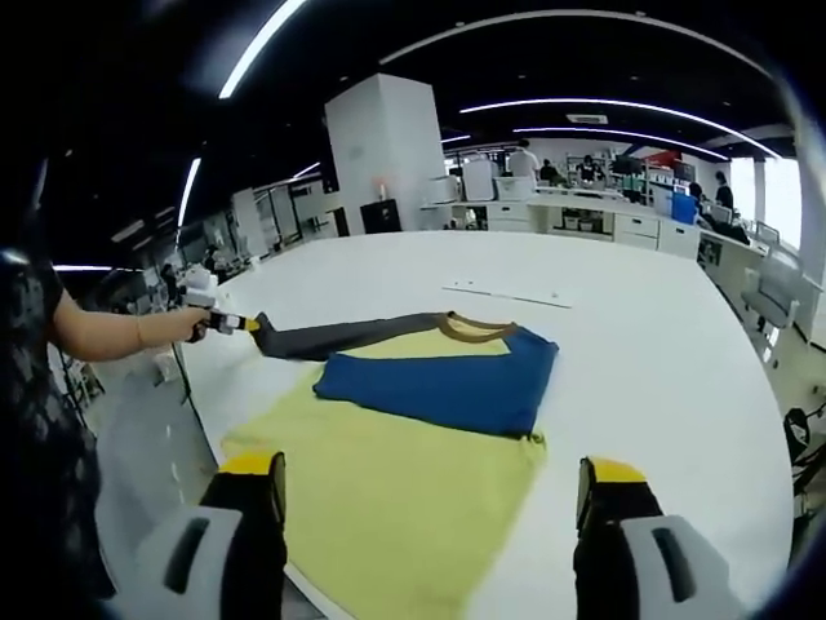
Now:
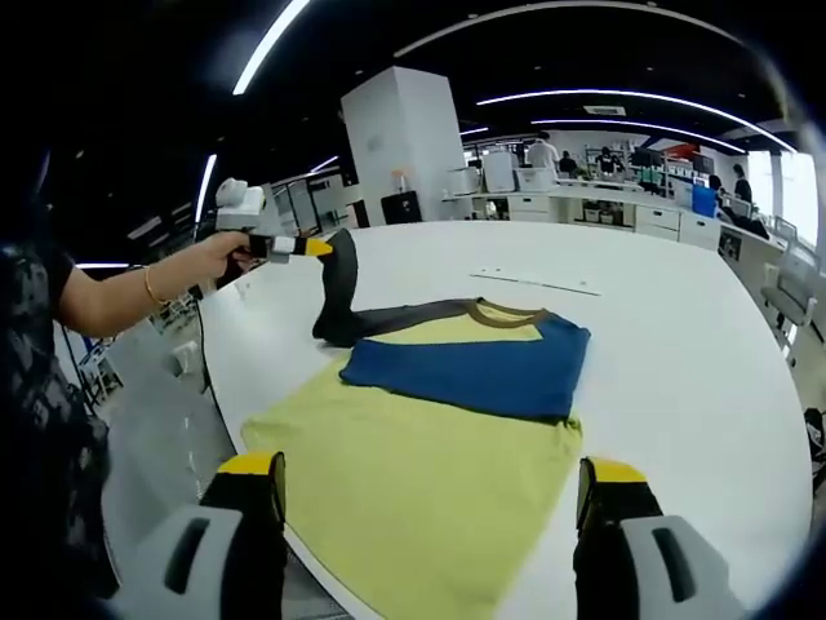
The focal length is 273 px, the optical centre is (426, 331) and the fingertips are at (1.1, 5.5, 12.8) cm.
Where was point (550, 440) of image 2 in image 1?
[514, 454]
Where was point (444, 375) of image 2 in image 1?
[413, 389]
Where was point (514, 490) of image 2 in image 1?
[478, 503]
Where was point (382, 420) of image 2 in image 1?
[353, 434]
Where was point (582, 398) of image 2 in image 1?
[548, 412]
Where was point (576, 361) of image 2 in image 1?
[542, 375]
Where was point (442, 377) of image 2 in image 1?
[411, 392]
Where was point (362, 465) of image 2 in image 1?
[335, 477]
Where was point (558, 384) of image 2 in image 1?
[523, 399]
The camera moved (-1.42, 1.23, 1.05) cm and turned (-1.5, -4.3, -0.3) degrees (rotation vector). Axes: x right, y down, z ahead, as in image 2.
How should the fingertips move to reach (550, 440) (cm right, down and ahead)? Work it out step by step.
In image 1: (514, 454)
Lens distortion: too large to triangulate
Depth by eye ≈ 23.1 cm
Right of the camera ≈ 12.0 cm
Down from the camera ≈ 10.6 cm
From the fingertips = (right, down, depth) − fingertips = (12.0, 10.6, 23.1) − (1.1, 5.5, 12.8) = (10.9, 5.1, 10.3) cm
Between the fingers? no
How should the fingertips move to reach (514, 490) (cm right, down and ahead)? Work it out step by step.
In image 1: (478, 503)
Lens distortion: too large to triangulate
Depth by eye ≈ 19.8 cm
Right of the camera ≈ 7.5 cm
Down from the camera ≈ 13.6 cm
From the fingertips = (right, down, depth) − fingertips = (7.5, 13.6, 19.8) − (1.1, 5.5, 12.8) = (6.4, 8.1, 7.0) cm
Between the fingers? no
